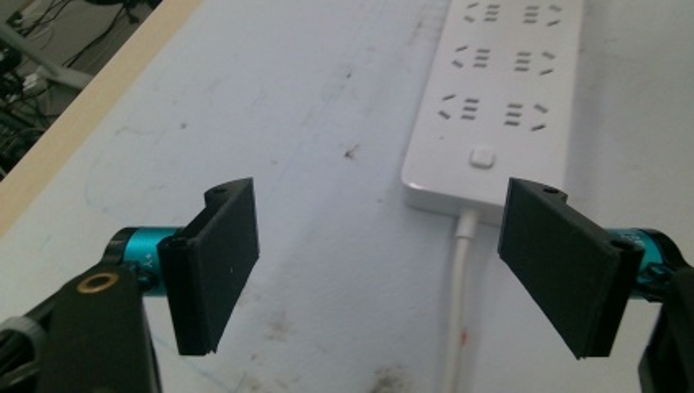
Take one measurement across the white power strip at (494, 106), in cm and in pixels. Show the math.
Actual size: about 8.5 cm
Endpoints: (424, 98), (570, 116)
Size in pixels = sqrt((570 - 424)^2 + (116 - 98)^2) = 147 px
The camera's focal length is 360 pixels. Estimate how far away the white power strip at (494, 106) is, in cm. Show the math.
Depth = focal length * actual size / size in pixels = 360 * 8.5 / 147 = 20.8 cm
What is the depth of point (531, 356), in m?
0.183
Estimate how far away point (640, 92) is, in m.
0.232
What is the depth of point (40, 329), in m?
0.061
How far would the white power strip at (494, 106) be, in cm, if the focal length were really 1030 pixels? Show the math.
Depth = focal length * actual size / size in pixels = 1030 * 8.5 / 147 = 59.6 cm
